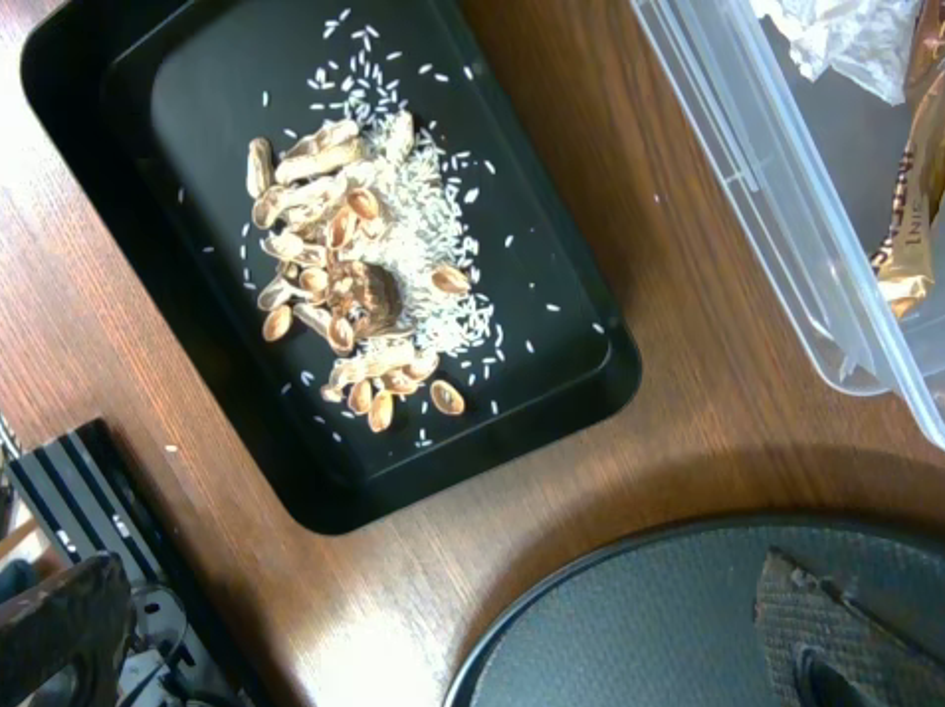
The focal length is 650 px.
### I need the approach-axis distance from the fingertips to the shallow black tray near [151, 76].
271 mm

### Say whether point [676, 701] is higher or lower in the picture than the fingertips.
lower

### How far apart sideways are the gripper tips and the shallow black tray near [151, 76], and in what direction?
146 mm to the left

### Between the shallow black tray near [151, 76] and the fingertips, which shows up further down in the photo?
the fingertips

